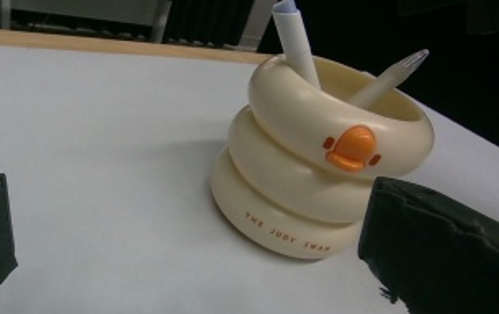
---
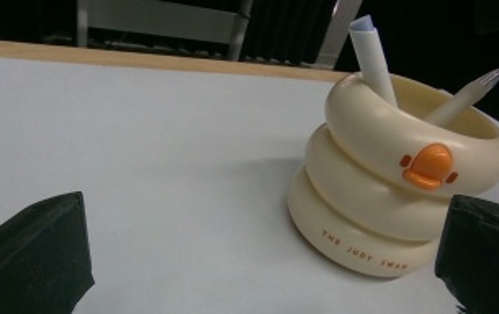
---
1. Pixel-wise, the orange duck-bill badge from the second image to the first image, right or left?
left
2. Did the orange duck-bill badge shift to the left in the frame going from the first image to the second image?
no
